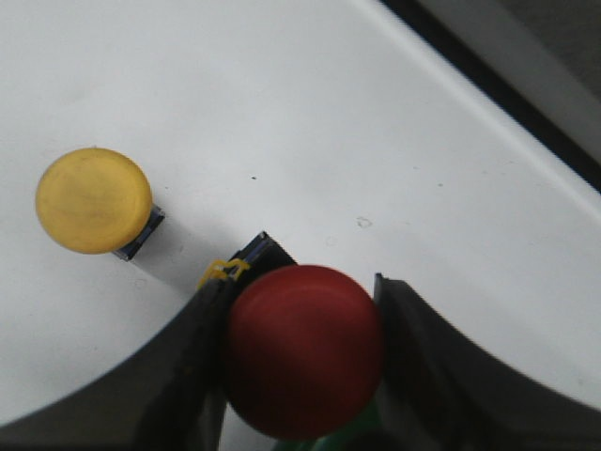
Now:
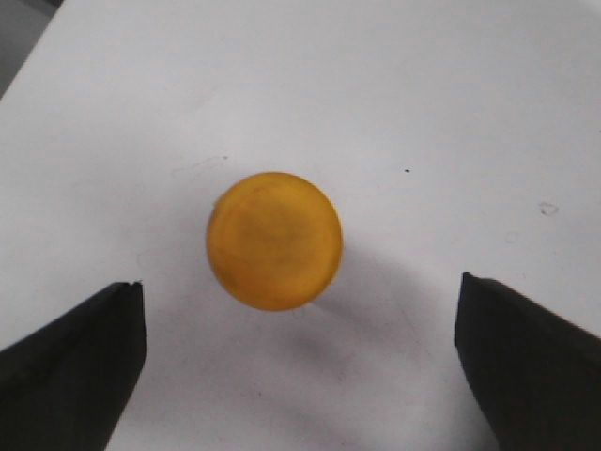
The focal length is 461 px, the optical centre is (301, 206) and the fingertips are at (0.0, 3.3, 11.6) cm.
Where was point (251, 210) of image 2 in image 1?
[75, 174]
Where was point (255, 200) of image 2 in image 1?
[80, 167]
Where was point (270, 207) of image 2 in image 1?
[92, 173]
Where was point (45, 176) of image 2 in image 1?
out of view
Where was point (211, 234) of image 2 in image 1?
[40, 188]
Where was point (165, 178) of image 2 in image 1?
[37, 157]
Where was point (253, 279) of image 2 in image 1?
[68, 225]
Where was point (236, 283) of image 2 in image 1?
[54, 227]
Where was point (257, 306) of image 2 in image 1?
[69, 247]
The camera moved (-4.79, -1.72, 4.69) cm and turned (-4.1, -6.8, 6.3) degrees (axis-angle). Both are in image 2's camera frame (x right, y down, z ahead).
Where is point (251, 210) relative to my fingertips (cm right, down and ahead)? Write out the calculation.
Match in image 1: (75, 174)
Lens distortion: small
Without the rotation = (75, 174) rotated by (4.1, 6.8, -6.3) degrees = (135, 164)
Parallax in x = 135 - 251 = -116 px
Pixels from centre = 135 - 301 = -166 px
Depth = (focal length * move right - pixels from centre * move ahead) / parallax = (461 * (-4.79) - (-166) * 4.69) / (-116) = (-2208.19 - (-778.54)) / (-116) = -1429.65 / (-116) = 12.3 cm
Right of the camera = (x - centre x) * depth / focal length = (251 - 301) * 12.3 / 461 = -1.3 cm
Down from the camera = (y - centre y) * depth / focal length = (210 - 206) * 12.3 / 461 = 0.1 cm
From the fingertips = (right, down, depth) - fingertips = (-1.3, 0.1, 12.3) - (0.0, 3.3, 11.6) = (-1.3, -3.2, 0.7) cm
Between the fingers? no
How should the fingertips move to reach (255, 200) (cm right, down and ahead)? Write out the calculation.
Match in image 1: (80, 167)
Lens distortion: small
Without the rotation = (80, 167) rotated by (4.1, 6.8, -6.3) degrees = (138, 157)
Parallax in x = 138 - 255 = -117 px
Pixels from centre = 138 - 301 = -163 px
Depth = (focal length * move right - pixels from centre * move ahead) / parallax = (461 * (-4.79) - (-163) * 4.69) / (-117) = (-2208.19 - (-764.47)) / (-117) = -1443.72 / (-117) = 12.3 cm
Right of the camera = (x - centre x) * depth / focal length = (255 - 301) * 12.3 / 461 = -1.2 cm
Down from the camera = (y - centre y) * depth / focal length = (200 - 206) * 12.3 / 461 = -0.2 cm
From the fingertips = (right, down, depth) - fingertips = (-1.2, -0.2, 12.3) - (0.0, 3.3, 11.6) = (-1.2, -3.5, 0.7) cm
Between the fingers? no
